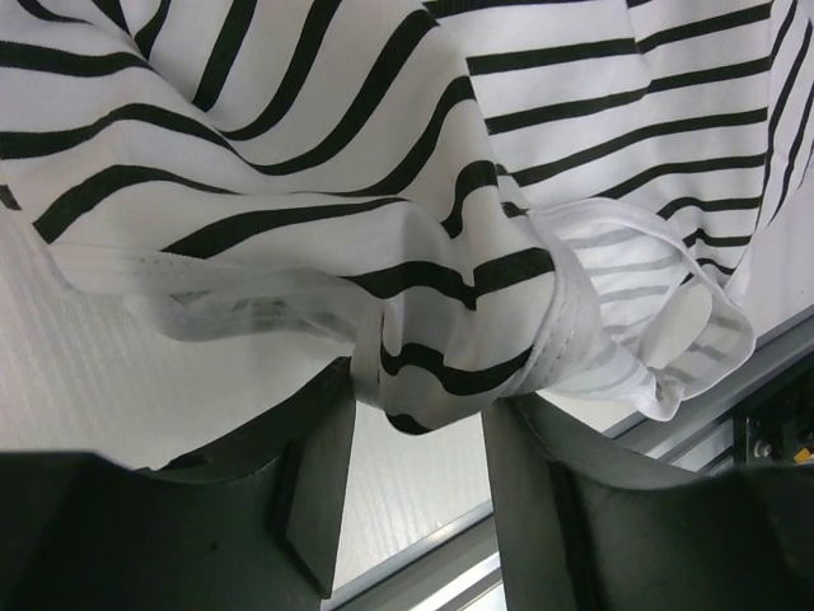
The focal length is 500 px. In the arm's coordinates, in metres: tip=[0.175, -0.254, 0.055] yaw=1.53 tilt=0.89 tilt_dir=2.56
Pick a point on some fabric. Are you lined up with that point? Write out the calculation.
Fabric: at (485, 191)
Spot straight below the gripper: (354, 343)
Error right in the picture: about -0.014 m, ignoring height (the point only appears right of the landing spot because of the viewpoint)
Error up in the picture: about 0.047 m
Picture right, in the arm's axes = (cos(yaw), sin(yaw)) = (cos(1.53), sin(1.53)) = (0.041, 0.999)
Picture up, in the arm's axes = (-sin(yaw), cos(yaw)) = (-0.999, 0.041)
Move = error right * picture right + error up * picture up = -0.014 * (0.041, 0.999) + 0.047 * (-0.999, 0.041) = (-0.048, -0.012) m
Target = tip + move = (0.175, -0.254) + (-0.048, -0.012) = (0.127, -0.266) m
Length of the move = sqrt((-0.048)^2 + (-0.012)^2) = 0.049 m
Lined up (within 0.02 m)? 0.049 >= 0.02, so no
